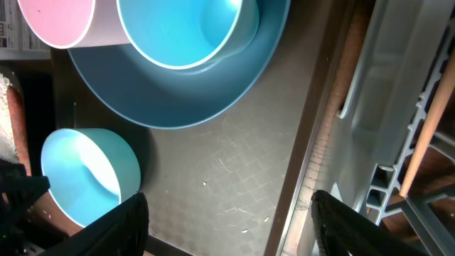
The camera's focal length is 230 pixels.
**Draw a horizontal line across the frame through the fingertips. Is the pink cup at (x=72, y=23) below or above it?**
Above

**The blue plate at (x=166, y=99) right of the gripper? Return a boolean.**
False

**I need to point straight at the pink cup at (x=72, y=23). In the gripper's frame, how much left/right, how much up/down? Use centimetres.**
11.0 centimetres left and 7.0 centimetres up

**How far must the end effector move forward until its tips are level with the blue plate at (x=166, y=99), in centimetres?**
Approx. 13.9 centimetres

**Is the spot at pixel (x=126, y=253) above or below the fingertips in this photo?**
Below

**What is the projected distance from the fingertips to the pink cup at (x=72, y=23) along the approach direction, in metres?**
Approx. 0.107 metres

